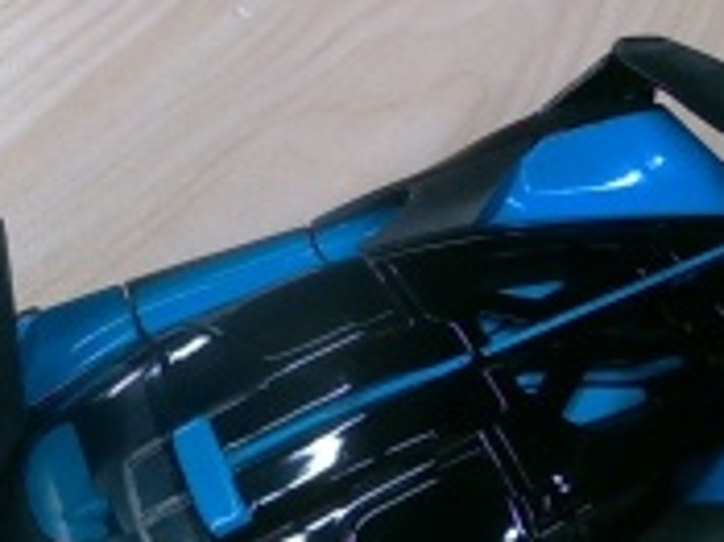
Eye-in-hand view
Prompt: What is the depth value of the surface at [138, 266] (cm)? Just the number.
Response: 13.9

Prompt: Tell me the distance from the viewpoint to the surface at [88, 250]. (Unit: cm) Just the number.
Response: 13.9

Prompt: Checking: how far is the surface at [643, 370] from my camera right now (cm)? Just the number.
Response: 9.2

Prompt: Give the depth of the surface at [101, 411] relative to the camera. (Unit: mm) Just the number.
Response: 88

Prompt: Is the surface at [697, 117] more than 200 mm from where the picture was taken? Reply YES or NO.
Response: NO

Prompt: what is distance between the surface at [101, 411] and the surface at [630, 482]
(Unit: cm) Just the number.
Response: 5.1

